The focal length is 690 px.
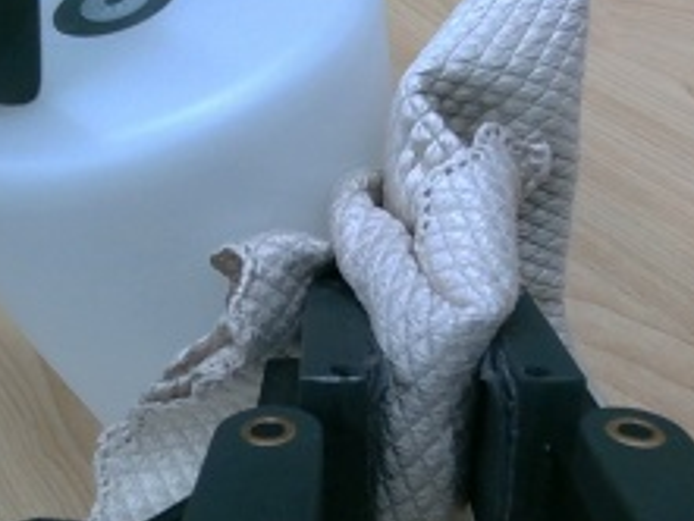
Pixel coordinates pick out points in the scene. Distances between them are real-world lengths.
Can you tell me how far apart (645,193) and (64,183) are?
0.193 meters

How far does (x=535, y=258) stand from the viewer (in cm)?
10.0

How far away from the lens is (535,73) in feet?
0.285

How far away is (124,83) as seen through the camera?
0.092 meters

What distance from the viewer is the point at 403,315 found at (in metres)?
0.080

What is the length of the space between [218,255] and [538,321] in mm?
40

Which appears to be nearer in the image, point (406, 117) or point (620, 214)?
point (406, 117)

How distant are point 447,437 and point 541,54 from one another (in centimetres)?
4.9

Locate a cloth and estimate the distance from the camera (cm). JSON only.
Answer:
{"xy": [463, 246], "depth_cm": 8.1}

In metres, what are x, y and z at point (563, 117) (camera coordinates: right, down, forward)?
(0.029, -0.019, 0.091)

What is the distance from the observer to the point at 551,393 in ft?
0.233

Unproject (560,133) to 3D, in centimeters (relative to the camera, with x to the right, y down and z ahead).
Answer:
(2.9, -1.7, 9.2)

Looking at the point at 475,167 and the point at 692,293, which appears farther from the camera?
the point at 692,293

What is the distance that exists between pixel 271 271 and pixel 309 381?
0.069ft

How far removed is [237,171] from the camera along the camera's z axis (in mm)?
92

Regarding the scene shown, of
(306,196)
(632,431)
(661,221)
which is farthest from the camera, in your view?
(661,221)

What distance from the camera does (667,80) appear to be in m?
0.259

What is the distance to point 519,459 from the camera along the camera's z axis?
2.86 inches
